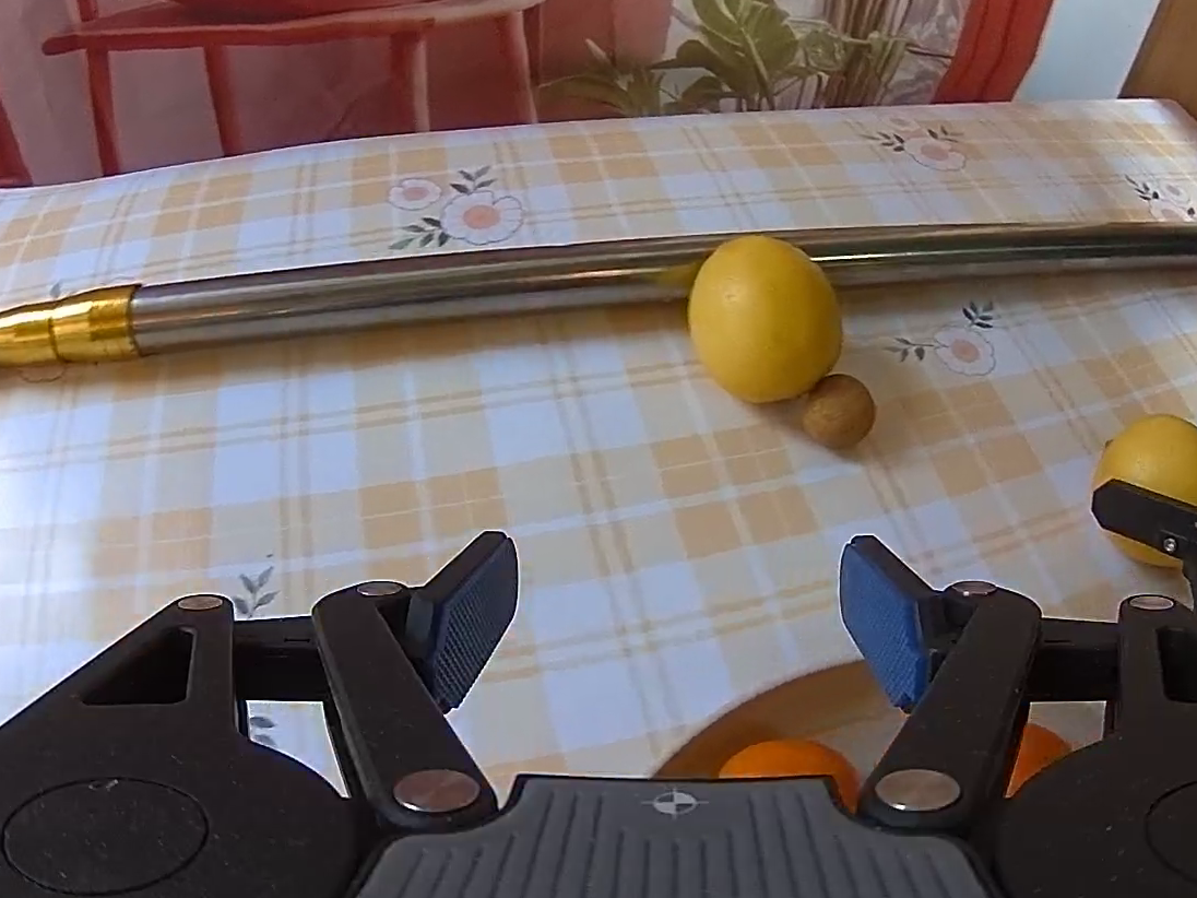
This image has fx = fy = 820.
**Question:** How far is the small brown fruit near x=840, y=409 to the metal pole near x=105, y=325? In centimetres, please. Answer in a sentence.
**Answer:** The Euclidean distance from the small brown fruit near x=840, y=409 to the metal pole near x=105, y=325 measures 29.1 centimetres.

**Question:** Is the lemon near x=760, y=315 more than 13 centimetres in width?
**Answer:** no

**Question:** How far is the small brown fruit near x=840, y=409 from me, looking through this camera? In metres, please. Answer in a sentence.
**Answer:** The small brown fruit near x=840, y=409 appears at a camera distance of 0.294 metres.

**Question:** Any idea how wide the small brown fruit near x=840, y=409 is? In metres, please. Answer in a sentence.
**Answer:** Measured across, the small brown fruit near x=840, y=409 comes to 0.027 metres.

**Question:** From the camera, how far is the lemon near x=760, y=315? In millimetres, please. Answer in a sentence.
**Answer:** The depth of the lemon near x=760, y=315 is 286 millimetres.

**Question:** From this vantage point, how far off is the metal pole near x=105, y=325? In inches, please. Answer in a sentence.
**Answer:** The metal pole near x=105, y=325 has a depth from the camera of 10.6 inches.

